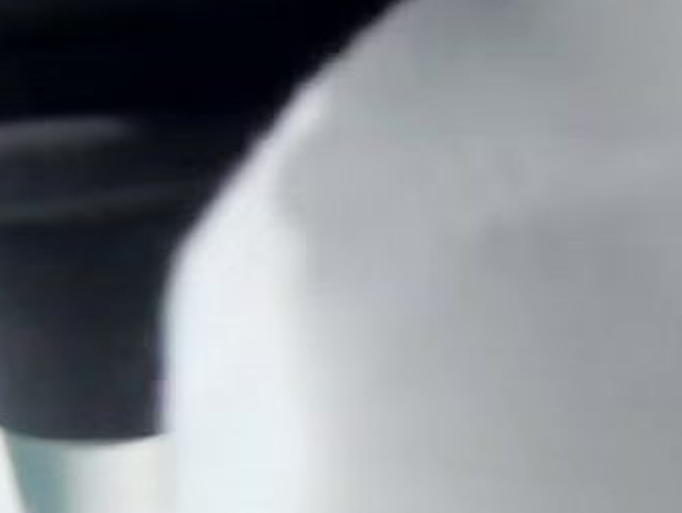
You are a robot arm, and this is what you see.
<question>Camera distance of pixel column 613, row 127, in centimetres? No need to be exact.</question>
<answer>About 6 centimetres</answer>
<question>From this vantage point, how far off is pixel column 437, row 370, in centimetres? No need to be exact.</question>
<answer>About 5 centimetres</answer>
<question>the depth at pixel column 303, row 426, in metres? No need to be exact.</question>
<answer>About 0.05 metres</answer>
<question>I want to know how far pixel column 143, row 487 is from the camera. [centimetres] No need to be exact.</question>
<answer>About 6 centimetres</answer>
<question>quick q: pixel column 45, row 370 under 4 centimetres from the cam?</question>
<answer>No</answer>
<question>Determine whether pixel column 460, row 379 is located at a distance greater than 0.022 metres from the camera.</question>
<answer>Yes</answer>
